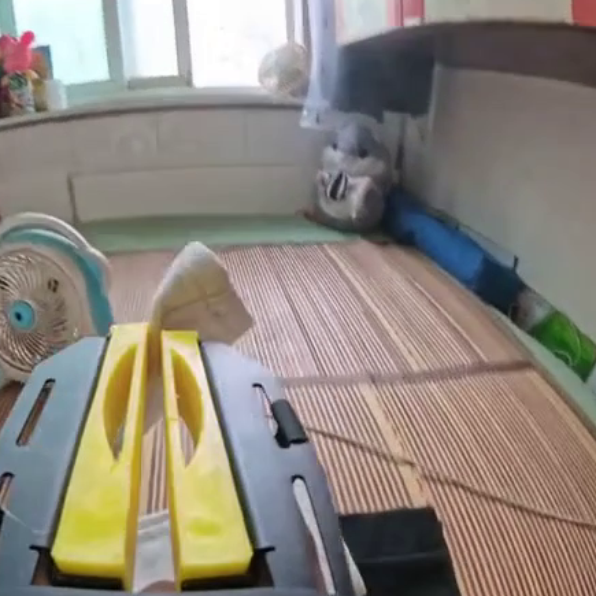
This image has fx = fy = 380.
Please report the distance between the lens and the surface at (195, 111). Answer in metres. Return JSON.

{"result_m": 1.327}

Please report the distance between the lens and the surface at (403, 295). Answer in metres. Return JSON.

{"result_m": 1.044}

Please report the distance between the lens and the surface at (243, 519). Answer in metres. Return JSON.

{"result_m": 0.063}

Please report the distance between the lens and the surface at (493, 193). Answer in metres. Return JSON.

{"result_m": 1.222}

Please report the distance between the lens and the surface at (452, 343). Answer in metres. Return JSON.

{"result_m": 0.874}

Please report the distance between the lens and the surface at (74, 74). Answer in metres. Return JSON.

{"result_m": 1.298}

